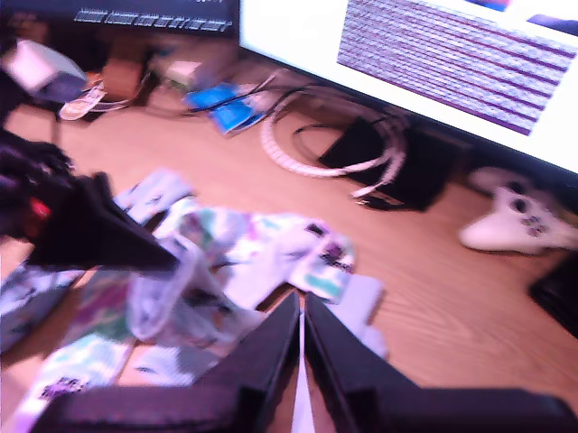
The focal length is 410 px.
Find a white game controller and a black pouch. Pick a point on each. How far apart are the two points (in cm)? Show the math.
White game controller: pixel (520, 225), depth: about 51.6 cm
Black pouch: pixel (420, 180), depth: about 61.1 cm
Gap across the image: about 11.6 cm
Depth gap = 61.1 - 51.6 = 9.5 cm
Straight-line distance = sqrt(gap across the image^2 + depth gap^2) = sqrt(11.6^2 + 9.5^2) = 15.0 cm
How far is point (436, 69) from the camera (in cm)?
48.4
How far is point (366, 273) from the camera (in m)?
0.51
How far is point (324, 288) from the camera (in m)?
0.46
